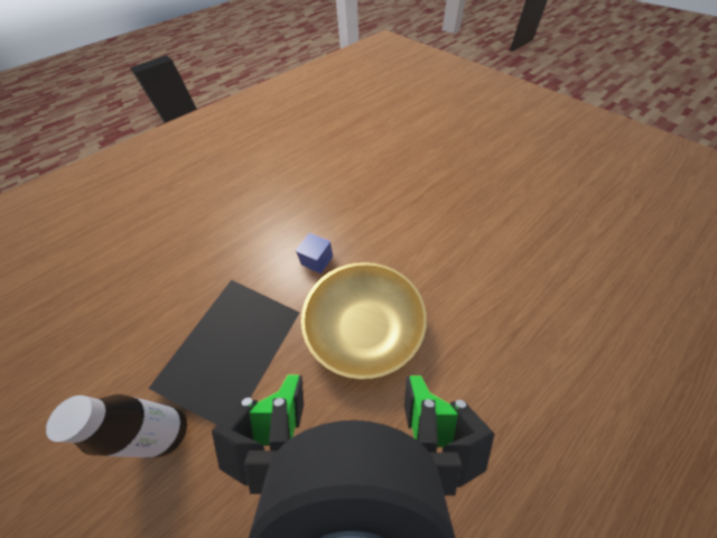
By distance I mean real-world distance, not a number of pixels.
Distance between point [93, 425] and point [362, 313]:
0.259 m
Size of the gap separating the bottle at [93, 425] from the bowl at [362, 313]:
0.147 m
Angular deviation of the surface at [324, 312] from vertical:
52 degrees
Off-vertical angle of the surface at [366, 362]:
57 degrees
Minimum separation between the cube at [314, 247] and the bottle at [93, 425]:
0.218 m
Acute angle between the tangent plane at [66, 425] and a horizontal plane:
0 degrees
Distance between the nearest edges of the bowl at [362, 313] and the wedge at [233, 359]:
0.029 m
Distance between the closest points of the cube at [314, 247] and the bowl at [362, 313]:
0.028 m
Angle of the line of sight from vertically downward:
33 degrees
